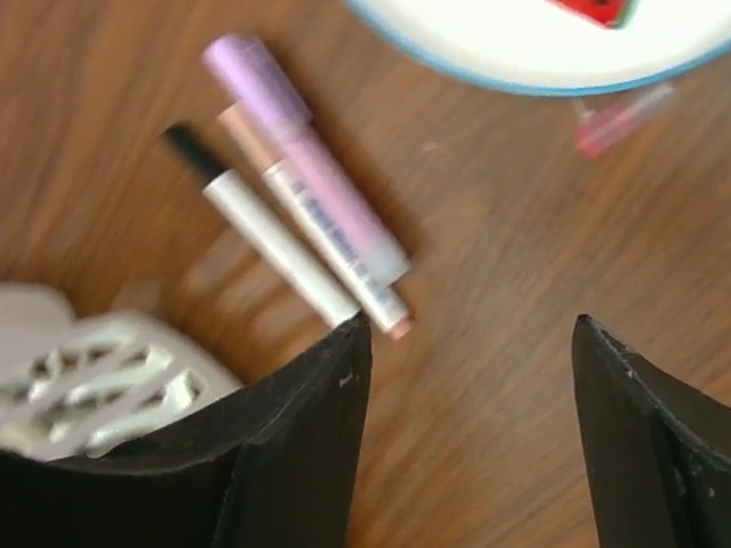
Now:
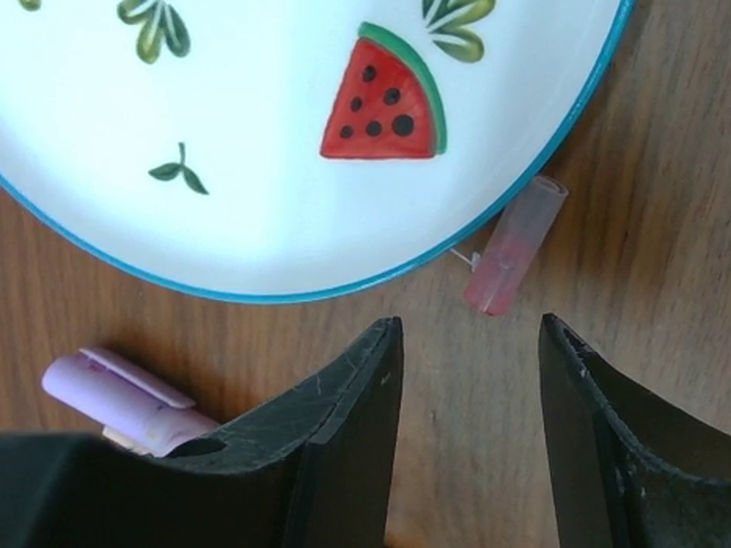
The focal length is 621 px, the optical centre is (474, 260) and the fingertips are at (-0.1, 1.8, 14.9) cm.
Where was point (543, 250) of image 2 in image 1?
[636, 132]
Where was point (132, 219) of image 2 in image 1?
out of view
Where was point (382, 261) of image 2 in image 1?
[538, 80]
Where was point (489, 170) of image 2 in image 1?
[640, 58]
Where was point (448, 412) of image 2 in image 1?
[507, 210]
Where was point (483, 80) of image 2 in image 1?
out of view
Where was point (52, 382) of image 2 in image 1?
[221, 52]
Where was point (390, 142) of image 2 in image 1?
[586, 3]
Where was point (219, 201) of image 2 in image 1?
out of view
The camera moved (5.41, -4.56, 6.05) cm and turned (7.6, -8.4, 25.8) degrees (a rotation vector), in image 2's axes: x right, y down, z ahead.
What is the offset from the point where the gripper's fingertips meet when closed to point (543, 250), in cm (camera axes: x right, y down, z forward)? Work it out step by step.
Same point in image 1: (636, 132)
Lens distortion: small
Corrected for the turn = (636, 132) rotated by (-7.6, 8.4, -25.8) degrees = (673, 131)
Disparity in x = 673 - 543 = 130 px
Pixels from centre = 673 - 474 = 199 px
Depth = (focal length * move right - pixels from centre * move ahead) / disparity = (621 * 5.41 - 199 * 6.05) / 130 = (3359.61 - 1203.95) / 130 = 2155.66 / 130 = 16.6 cm
Right of the camera = (x - centre x) * depth / focal length = (543 - 474) * 16.6 / 621 = 1.8 cm
Down from the camera = (y - centre y) * depth / focal length = (250 - 260) * 16.6 / 621 = -0.3 cm
Offset = (right, down, depth) - fingertips = (1.8, -0.3, 16.6) - (-0.1, 1.8, 14.9) = (1.9, -2.1, 1.7) cm
Between the fingers? no
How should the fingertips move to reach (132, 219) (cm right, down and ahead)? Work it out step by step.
Same point in image 1: out of view, so can't triangulate
Depth ~ 17.7 cm
Right of the camera ~ -9.9 cm
Down from the camera ~ -1.2 cm
Offset = (right, down, depth) - fingertips = (-9.9, -1.2, 17.7) - (-0.1, 1.8, 14.9) = (-9.8, -3.0, 2.8) cm
Between the fingers? no
